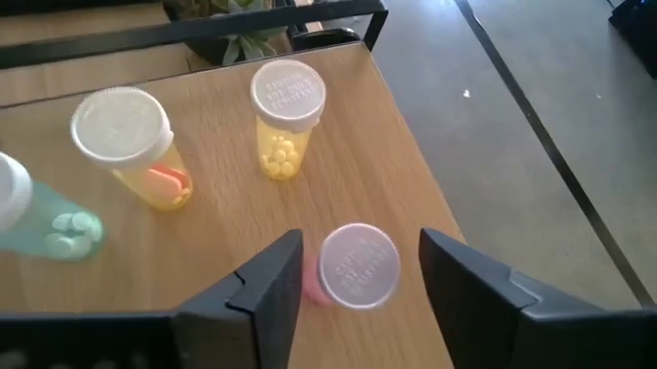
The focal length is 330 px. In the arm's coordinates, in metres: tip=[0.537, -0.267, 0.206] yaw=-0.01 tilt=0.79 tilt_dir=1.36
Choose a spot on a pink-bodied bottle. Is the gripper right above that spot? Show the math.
Pink-bodied bottle: pixel (353, 269)
Spot straight below the gripper: (367, 241)
Offset right in the picture ≈ -0.006 m
Offset up in the picture ≈ -0.010 m
Picture right, in the arm's axes = (cos(yaw), sin(yaw)) = (cos(-0.01), sin(-0.01)) = (1.000, -0.010)
Picture up, in the arm's axes = (-sin(yaw), cos(yaw)) = (0.010, 1.000)
Move = offset right · picture right + offset up · picture up = -0.006 · (1.000, -0.010) + (-0.010) · (0.010, 1.000) = (-0.006, -0.010) m
New position = tip + move = (0.537, -0.267) + (-0.006, -0.010) = (0.531, -0.277) m
Length of the move = √((-0.006)² + (-0.010)²) = 0.012 m
Lined up (within 0.02 m)? 0.012 < 0.02, so yes
